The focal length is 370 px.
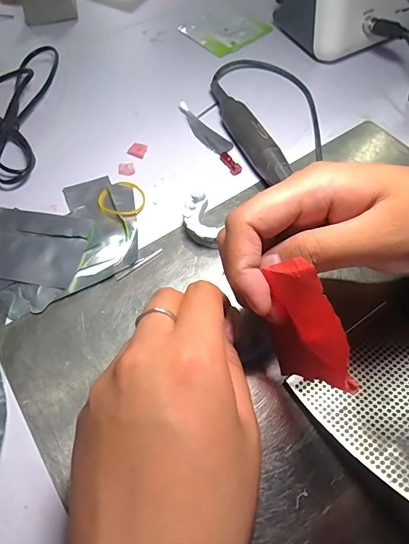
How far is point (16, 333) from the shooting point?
272mm

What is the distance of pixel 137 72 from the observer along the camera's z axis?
0.431 metres

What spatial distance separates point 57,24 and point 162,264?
0.389m

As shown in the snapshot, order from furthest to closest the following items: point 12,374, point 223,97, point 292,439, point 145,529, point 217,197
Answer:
point 223,97, point 217,197, point 12,374, point 292,439, point 145,529

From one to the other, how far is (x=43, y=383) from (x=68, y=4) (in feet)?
1.544

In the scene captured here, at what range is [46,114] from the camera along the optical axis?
39.3 centimetres

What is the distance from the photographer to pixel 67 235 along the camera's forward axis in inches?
12.06

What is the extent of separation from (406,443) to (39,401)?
0.226 meters

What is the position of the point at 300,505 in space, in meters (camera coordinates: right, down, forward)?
(0.056, 0.136, 0.218)

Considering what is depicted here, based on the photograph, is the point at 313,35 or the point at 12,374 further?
the point at 313,35

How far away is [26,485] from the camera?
22.6 centimetres

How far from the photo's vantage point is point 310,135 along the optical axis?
0.373 m

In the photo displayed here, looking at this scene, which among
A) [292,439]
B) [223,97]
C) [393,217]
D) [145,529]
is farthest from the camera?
[223,97]

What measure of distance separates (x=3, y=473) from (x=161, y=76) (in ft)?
1.326

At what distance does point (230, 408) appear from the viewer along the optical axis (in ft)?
0.513

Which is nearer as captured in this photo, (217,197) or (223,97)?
(217,197)

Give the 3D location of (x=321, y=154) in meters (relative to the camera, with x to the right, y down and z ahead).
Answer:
(0.111, -0.112, 0.358)

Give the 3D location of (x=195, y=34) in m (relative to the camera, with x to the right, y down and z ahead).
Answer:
(-0.011, -0.292, 0.460)

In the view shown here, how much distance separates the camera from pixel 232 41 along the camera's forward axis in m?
0.449

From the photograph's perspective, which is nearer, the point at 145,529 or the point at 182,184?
the point at 145,529

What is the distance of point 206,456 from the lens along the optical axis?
0.465ft

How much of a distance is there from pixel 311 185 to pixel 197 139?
0.214 m

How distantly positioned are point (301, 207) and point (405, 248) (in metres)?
0.052
